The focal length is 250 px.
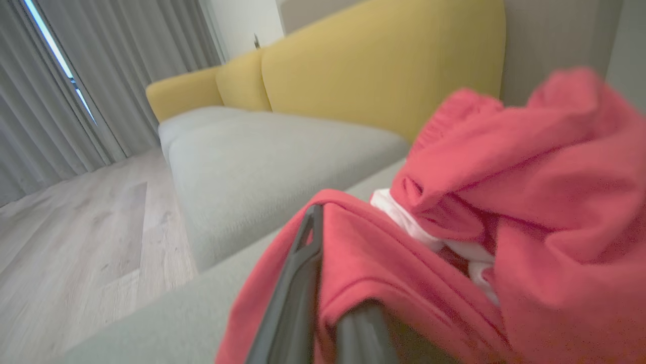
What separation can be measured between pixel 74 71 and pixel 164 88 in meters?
1.184

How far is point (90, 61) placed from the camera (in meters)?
2.400

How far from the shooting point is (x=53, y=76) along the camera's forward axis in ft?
7.445

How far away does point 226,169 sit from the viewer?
0.602 m

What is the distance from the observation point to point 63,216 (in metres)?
1.619

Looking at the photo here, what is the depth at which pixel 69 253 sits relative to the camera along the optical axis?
3.804ft

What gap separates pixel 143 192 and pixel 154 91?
1027 mm

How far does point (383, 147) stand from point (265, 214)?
322mm

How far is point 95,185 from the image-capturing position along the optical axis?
2086 mm

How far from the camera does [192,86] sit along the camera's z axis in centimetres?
221.1

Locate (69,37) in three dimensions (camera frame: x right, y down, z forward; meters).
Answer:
(-2.497, -1.535, 2.250)

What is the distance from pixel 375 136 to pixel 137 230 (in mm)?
1254

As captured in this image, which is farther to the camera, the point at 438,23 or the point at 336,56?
the point at 336,56

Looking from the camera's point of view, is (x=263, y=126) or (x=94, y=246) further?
(x=94, y=246)

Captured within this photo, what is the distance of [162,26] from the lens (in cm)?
262.8

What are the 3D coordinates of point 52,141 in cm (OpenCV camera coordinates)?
(-280.2, -53.7, 240.3)

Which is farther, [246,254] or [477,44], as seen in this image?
[477,44]

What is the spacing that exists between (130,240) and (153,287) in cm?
45.1

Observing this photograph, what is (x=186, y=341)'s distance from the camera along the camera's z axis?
0.201m

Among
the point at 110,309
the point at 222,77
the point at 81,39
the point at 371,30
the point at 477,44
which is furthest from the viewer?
the point at 81,39

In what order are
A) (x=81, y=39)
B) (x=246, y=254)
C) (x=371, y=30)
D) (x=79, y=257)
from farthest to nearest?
(x=81, y=39) → (x=79, y=257) → (x=371, y=30) → (x=246, y=254)

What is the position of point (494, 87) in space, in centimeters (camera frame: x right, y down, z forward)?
(47.5, -29.3, 66.7)

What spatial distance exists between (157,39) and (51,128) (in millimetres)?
1429
